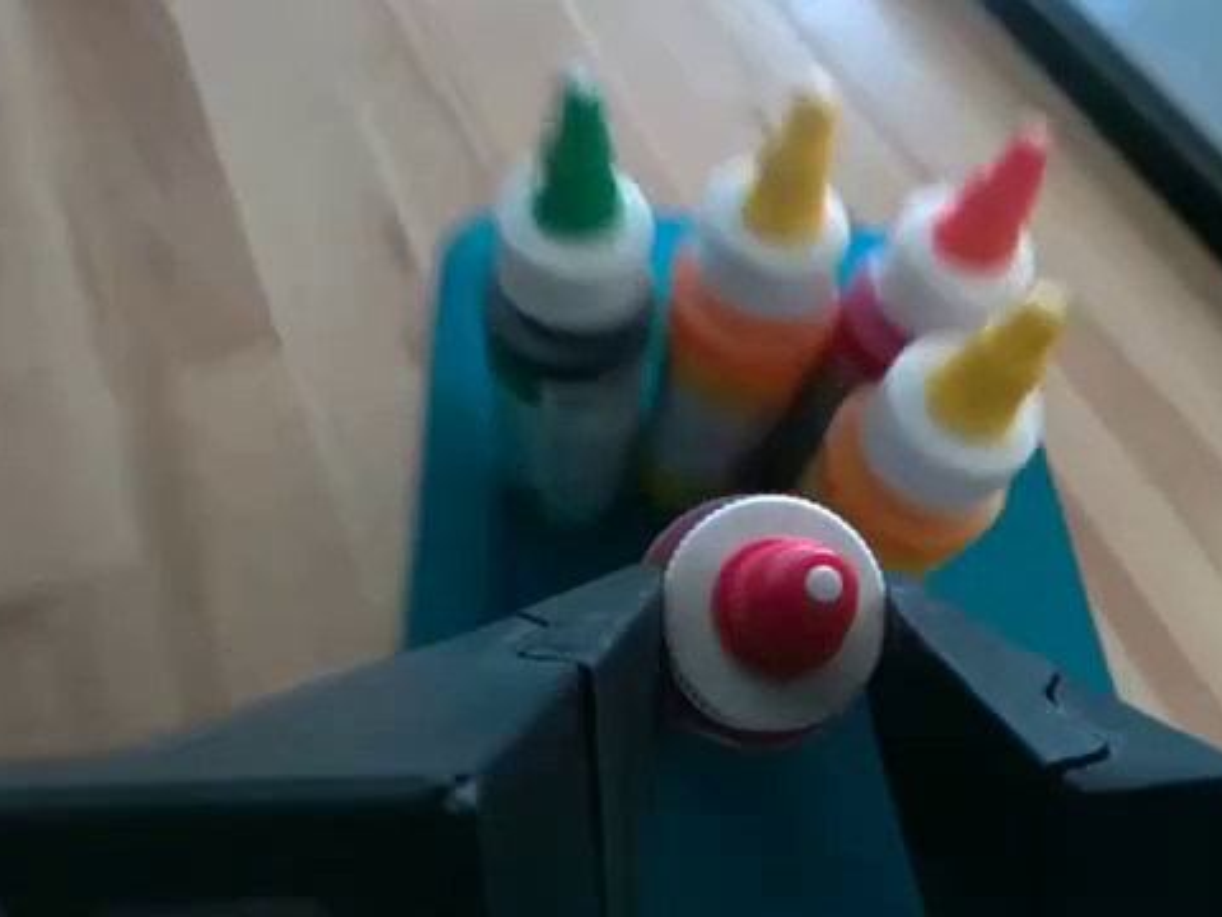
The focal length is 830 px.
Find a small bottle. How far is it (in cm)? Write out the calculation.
Position in the image: (568, 304)
Opposite edges: (493, 288), (652, 306)
Span in pixels = sqrt((652 - 493)^2 + (306 - 288)^2) = 160 px
True span: about 2.9 cm
Depth = focal length * true span / span in pixels = 830 * 2.9 / 160 = 15.0 cm
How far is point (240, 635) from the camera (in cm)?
19.6
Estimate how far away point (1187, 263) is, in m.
0.316
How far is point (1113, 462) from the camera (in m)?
0.266
